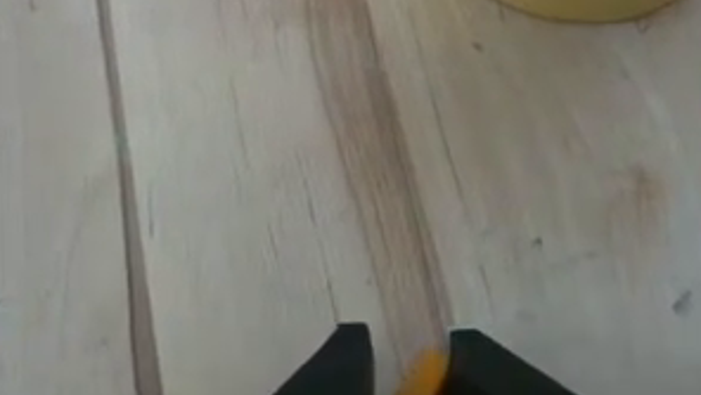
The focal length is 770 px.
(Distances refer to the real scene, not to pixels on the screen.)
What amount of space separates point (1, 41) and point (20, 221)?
33mm

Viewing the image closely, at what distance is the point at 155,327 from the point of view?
0.105 m

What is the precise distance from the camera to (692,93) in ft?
0.414

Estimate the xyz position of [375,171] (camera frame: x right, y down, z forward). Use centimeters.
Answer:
(0.4, -0.4, 11.8)

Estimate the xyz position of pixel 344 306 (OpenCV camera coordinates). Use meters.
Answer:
(-0.001, 0.016, 0.111)

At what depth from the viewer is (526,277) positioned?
0.376ft

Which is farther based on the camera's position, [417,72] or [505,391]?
[417,72]

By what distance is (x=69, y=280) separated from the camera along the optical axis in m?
0.106

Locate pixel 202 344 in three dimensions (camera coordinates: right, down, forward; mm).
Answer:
(-20, 20, 104)

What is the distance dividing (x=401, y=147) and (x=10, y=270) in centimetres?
6.0

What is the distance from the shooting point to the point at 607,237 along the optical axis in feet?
0.383

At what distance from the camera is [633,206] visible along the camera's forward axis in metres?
0.118

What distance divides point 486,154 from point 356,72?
2.5 cm

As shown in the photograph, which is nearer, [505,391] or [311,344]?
[505,391]

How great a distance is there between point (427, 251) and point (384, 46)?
3.5cm

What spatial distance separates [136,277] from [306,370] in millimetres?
31

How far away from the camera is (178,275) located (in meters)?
0.107

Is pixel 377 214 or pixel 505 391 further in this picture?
pixel 377 214

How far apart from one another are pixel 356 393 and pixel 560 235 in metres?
0.048

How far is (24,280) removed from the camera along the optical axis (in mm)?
106

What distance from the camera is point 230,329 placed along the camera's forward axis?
0.106 metres
